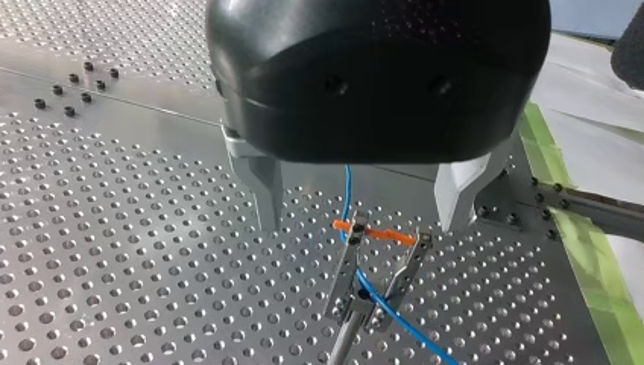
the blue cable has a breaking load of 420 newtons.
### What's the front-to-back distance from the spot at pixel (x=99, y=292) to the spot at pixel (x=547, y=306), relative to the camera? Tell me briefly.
Around 79 millimetres deeper.

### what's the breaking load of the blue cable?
the blue cable's breaking load is 420 newtons.

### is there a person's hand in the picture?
no, no hand in view

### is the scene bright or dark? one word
bright

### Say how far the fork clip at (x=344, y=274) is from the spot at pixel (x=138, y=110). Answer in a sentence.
They're about 377 millimetres apart.

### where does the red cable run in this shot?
the cable is blue, not red

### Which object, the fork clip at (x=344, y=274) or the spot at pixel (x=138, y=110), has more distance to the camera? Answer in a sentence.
The spot at pixel (x=138, y=110) is the farther one.

